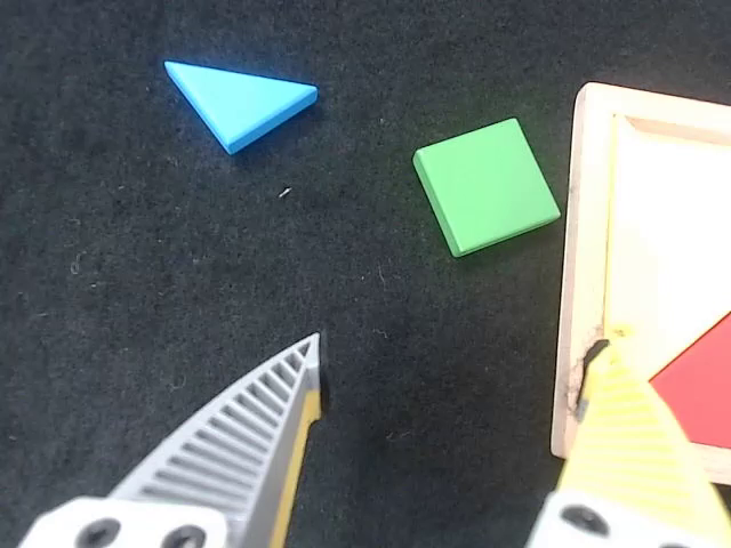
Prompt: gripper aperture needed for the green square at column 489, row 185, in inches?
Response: 1.4 in

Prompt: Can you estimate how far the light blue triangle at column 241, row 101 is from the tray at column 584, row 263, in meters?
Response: 0.118 m

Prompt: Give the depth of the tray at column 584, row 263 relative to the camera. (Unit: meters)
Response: 0.161 m

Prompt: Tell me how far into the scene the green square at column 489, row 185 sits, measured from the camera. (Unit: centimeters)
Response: 16.1 cm

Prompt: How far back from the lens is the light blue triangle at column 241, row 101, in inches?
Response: 6.4 in

